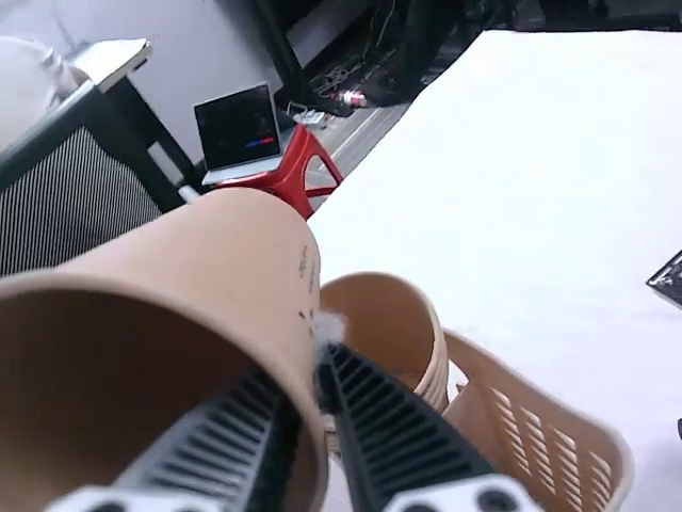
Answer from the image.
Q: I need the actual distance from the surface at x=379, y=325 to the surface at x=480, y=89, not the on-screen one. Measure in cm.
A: roughly 49.9 cm
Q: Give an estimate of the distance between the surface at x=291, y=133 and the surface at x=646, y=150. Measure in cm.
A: roughly 116.8 cm
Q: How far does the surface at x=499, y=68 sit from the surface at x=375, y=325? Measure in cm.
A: roughly 53.9 cm
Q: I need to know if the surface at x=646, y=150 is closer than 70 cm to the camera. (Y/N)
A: Y
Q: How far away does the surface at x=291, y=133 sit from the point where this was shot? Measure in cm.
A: roughly 149.6 cm
